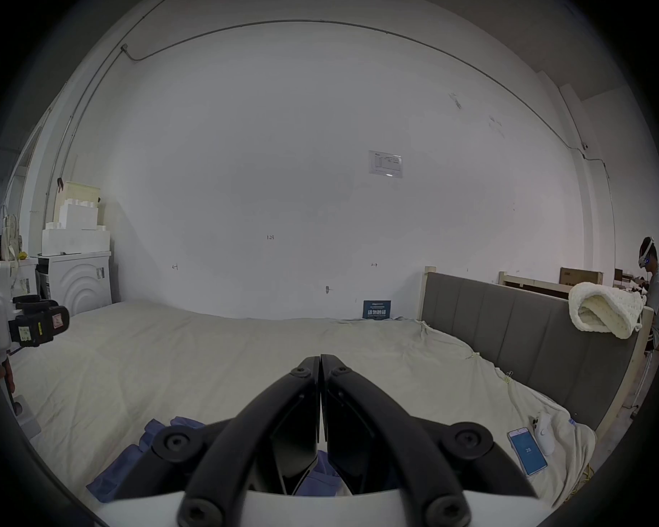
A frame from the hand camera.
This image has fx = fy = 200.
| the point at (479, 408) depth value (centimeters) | 35.2 |
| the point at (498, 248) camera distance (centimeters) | 128.9 |
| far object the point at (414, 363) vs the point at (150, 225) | point at (150, 225) |
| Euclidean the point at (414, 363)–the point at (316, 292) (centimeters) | 67.5 |
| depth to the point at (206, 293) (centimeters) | 109.0 |
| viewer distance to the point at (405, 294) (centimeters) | 122.5 |
